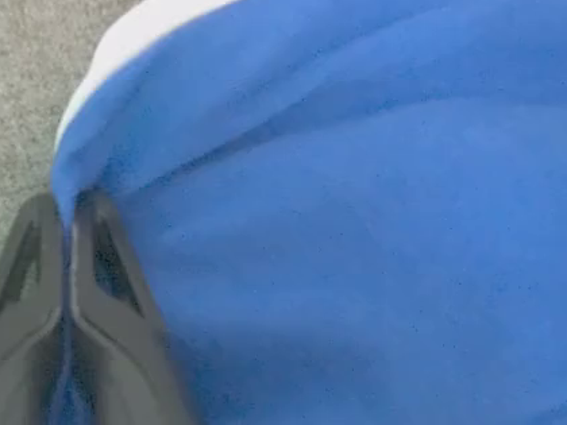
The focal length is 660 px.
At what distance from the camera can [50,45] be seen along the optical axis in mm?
102

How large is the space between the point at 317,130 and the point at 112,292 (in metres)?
0.045

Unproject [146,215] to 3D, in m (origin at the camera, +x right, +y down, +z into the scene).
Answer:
(-0.021, 0.001, 0.102)

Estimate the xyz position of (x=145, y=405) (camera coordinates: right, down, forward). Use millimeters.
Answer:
(-14, 20, 69)

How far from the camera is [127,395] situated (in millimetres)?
70

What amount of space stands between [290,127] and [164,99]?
0.023 metres

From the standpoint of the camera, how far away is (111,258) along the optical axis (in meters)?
0.089

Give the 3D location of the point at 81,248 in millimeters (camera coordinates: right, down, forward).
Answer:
(-27, 5, 87)

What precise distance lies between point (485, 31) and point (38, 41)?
82mm

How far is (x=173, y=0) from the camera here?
0.111 meters

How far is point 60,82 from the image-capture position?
0.102 meters

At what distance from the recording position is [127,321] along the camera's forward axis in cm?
7.8

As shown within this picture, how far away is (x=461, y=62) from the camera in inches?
5.11

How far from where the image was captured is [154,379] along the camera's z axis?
0.072m

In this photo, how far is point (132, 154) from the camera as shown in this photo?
0.102m
